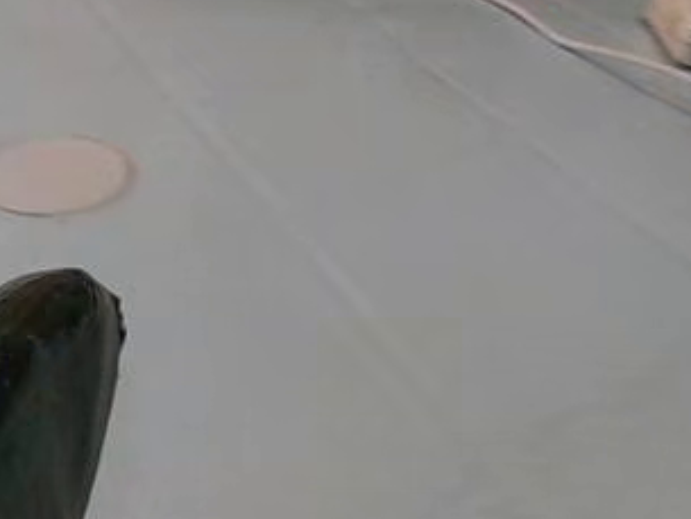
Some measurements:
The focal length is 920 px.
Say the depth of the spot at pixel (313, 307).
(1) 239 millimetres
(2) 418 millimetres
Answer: 1
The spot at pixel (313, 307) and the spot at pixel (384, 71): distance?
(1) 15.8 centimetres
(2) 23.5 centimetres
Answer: 1
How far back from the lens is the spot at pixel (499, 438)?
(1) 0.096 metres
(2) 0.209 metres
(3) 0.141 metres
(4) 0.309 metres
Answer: 2
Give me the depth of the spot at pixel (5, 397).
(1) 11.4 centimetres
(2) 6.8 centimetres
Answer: 2
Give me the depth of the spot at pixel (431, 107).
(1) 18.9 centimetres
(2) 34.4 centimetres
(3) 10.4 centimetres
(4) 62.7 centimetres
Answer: 2
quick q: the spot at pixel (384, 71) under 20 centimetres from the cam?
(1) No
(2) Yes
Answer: 1
